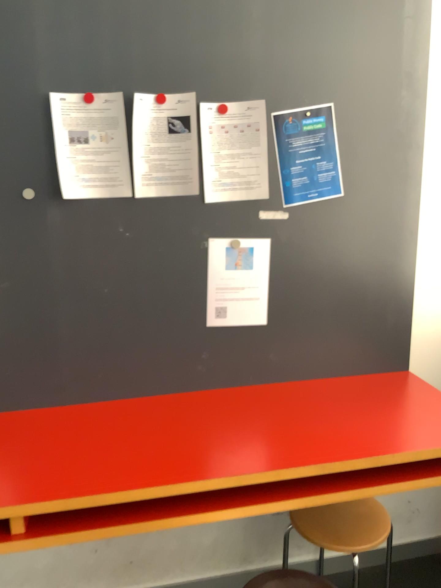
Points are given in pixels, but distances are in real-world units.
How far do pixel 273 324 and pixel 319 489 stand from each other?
0.57 m

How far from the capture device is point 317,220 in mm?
1669

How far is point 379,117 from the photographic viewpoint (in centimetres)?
164

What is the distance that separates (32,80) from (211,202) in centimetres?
62

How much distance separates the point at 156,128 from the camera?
1494mm

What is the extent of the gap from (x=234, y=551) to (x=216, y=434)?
2.59ft

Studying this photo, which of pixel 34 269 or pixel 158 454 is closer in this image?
pixel 158 454

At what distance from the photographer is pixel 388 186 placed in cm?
169

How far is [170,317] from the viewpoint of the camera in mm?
1627

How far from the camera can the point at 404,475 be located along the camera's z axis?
1.38 metres

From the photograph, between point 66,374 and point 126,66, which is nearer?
point 126,66

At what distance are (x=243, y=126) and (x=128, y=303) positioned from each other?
662 millimetres

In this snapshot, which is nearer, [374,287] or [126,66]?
[126,66]

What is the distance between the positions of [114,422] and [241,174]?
2.82ft

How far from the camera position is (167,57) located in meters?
1.47

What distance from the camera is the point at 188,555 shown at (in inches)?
73.5

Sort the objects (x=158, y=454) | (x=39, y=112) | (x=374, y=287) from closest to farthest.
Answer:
(x=158, y=454), (x=39, y=112), (x=374, y=287)

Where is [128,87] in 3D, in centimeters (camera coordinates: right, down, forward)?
(-27, -59, 146)

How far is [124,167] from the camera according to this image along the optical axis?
150 cm

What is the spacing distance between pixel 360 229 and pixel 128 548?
1.44 metres

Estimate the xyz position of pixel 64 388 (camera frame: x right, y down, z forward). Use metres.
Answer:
(-0.50, 0.32, 1.59)

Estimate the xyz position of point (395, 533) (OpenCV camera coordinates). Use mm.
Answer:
(739, 1034, 2086)

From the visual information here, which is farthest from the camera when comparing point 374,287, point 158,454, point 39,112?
point 374,287
